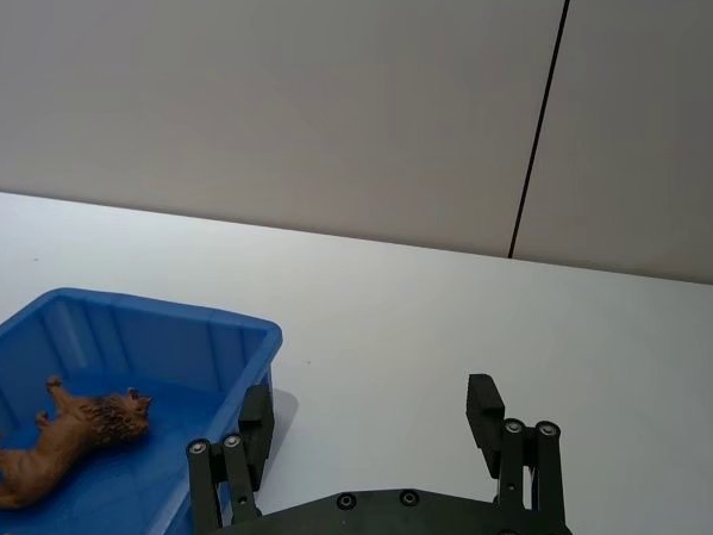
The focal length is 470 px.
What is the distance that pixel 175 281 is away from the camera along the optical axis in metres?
0.473

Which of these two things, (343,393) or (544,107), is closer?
(343,393)

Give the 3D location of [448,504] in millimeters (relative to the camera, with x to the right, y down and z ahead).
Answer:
(21, 55, 107)

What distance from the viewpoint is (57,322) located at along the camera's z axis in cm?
33.2

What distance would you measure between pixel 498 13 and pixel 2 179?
0.648 meters

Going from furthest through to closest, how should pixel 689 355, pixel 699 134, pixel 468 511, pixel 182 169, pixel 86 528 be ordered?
pixel 182 169, pixel 699 134, pixel 689 355, pixel 86 528, pixel 468 511

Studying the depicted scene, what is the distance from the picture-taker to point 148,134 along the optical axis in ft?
1.816

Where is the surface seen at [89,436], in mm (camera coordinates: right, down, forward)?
(-162, 103, 281)

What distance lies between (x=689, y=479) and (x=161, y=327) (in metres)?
0.368

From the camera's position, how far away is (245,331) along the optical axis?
310 millimetres

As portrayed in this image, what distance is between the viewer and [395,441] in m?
0.321

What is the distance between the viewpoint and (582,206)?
0.492 meters

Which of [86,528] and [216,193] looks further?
[216,193]

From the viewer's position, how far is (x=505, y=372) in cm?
38.1

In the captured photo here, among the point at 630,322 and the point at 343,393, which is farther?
the point at 630,322

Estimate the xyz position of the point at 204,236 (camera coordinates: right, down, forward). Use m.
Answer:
(-0.179, -0.036, 0.550)

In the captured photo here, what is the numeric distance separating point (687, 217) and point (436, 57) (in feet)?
0.981

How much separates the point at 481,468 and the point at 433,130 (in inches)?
13.00

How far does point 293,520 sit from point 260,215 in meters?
0.501

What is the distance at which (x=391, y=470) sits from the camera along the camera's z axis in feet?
0.990

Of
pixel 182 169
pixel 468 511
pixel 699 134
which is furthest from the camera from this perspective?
pixel 182 169

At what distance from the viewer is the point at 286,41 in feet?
1.563

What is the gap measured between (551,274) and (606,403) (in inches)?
6.88
